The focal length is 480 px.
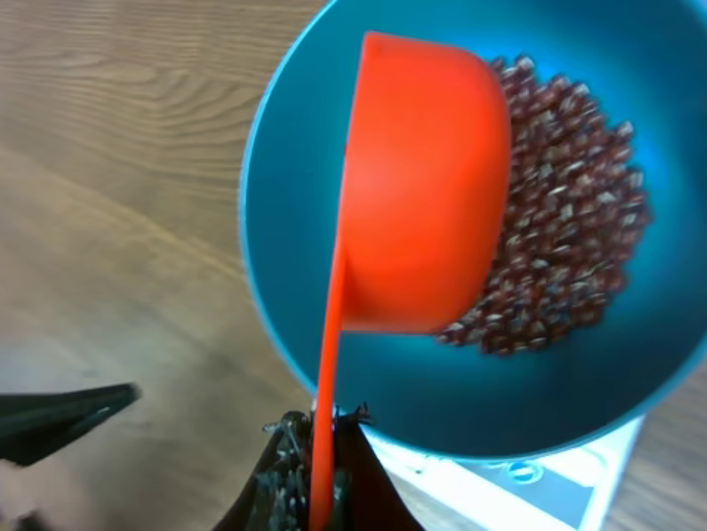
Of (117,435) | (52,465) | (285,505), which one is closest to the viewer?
(285,505)

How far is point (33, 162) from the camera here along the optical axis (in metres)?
0.505

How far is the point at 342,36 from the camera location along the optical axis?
0.601 feet

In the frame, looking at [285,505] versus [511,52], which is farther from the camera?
[511,52]

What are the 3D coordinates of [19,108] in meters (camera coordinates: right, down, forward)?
(-0.380, -0.179, 0.521)

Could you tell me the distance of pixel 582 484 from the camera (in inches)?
8.19

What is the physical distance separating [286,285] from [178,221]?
0.684 feet

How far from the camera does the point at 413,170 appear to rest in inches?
3.72

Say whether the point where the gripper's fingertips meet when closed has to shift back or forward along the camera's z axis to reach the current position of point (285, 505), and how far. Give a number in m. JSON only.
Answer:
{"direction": "back", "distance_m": 0.034}

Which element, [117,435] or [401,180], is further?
[117,435]

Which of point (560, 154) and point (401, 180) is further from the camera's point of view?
point (560, 154)

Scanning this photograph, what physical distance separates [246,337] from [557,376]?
0.220 meters

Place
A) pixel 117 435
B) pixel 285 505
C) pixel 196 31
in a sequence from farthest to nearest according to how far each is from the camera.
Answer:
pixel 117 435 → pixel 196 31 → pixel 285 505

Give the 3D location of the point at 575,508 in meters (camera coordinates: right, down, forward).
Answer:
(0.096, 0.105, 0.211)

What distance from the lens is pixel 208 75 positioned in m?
0.356

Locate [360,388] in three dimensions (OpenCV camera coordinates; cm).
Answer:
(0.2, 4.8, 18.7)

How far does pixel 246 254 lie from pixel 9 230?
1.630 ft

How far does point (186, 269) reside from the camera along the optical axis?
37.1 centimetres

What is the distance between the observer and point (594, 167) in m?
0.179

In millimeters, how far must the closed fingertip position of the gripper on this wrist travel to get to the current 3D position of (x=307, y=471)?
25

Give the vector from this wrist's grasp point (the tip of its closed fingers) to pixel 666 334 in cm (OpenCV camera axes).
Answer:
(9.5, -1.5, 4.6)

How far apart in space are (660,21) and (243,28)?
0.281m

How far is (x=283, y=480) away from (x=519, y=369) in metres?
0.145

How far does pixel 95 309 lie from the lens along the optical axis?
44.2 centimetres

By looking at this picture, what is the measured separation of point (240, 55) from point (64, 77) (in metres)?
0.255

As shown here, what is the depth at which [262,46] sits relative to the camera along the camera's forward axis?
0.327m

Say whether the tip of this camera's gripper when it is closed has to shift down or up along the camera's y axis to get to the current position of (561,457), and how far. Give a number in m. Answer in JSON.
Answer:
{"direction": "down", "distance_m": 0.049}
